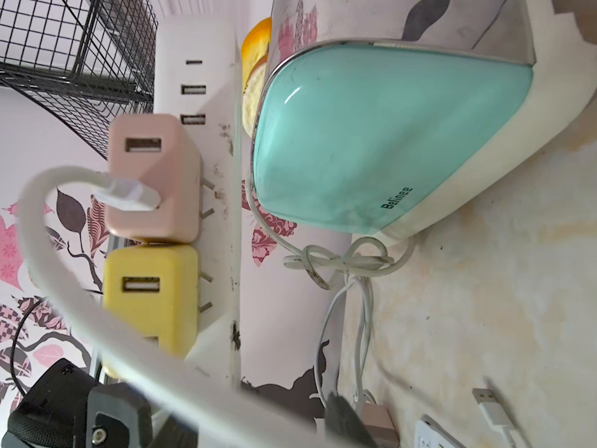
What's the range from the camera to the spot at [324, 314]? 66.2 cm
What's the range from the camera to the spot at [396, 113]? 22.4 cm
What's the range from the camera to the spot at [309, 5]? 22.3 cm
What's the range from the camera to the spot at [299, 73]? 20.9 cm
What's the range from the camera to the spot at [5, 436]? 22.1 cm
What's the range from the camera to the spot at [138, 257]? 10.0 cm
